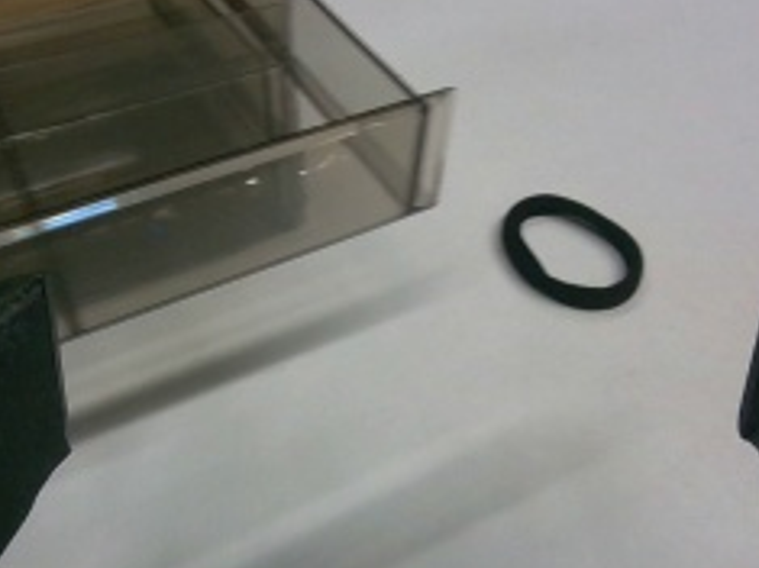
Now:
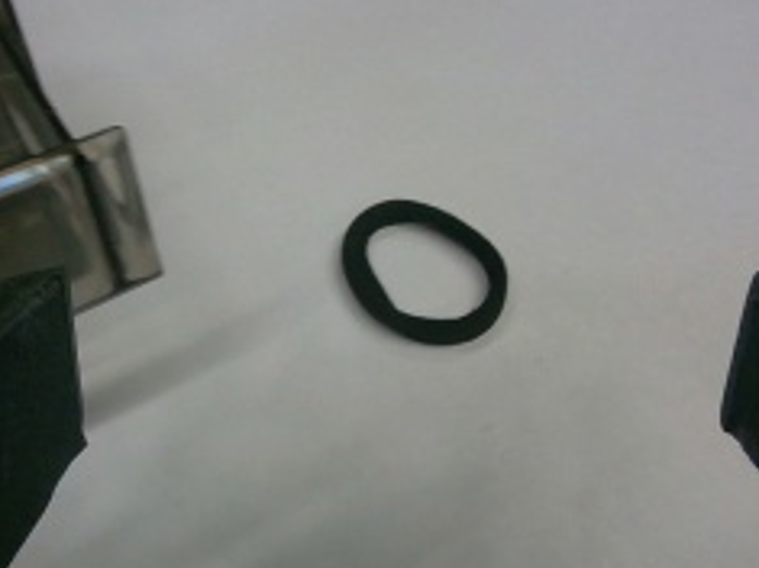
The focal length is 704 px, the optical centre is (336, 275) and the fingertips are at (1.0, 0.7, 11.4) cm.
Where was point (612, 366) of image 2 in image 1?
[734, 336]
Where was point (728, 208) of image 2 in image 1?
out of view
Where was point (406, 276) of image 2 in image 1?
[557, 253]
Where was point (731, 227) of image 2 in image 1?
out of view
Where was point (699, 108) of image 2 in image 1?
out of view
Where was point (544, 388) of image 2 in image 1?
[677, 348]
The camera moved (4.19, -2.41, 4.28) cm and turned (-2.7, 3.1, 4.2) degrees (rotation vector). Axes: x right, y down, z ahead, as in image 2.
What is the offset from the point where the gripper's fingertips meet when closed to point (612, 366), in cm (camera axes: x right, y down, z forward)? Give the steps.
Same point in image 1: (734, 336)
Lens distortion: small
Without the rotation = (734, 336) rotated by (2.7, -3.1, -4.2) degrees = (687, 274)
Disparity in y = 274 − 366 = -92 px
Pixels from centre = 274 − 275 = -1 px
Depth = (focal length × move down − pixels from centre × move ahead) / disparity = (704 × (-2.41) − (-1) × 4.28) / (-92) = (-1696.64 − (-4.28)) / (-92) = -1692.36 / (-92) = 18.4 cm
Right of the camera = (x − centre x) × depth / focal length = (612 − 336) × 18.4 / 704 = 7.2 cm
Down from the camera = (y − centre y) × depth / focal length = (366 − 275) × 18.4 / 704 = 2.4 cm
Offset = (right, down, depth) − fingertips = (7.2, 2.4, 18.4) − (1.0, 0.7, 11.4) = (6.2, 1.7, 7.0) cm
Between the fingers? no
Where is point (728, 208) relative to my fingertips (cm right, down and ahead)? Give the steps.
Same point in image 1: out of view, so can't triangulate
Depth by eye ≈ 22.3 cm
Right of the camera = (x − centre x) × depth / focal length = (728 − 336) × 22.3 / 704 = 12.4 cm
Down from the camera = (y − centre y) × depth / focal length = (208 − 275) × 22.3 / 704 = -2.1 cm
Offset = (right, down, depth) − fingertips = (12.4, -2.1, 22.3) − (1.0, 0.7, 11.4) = (11.4, -2.8, 10.9) cm
Between the fingers? no
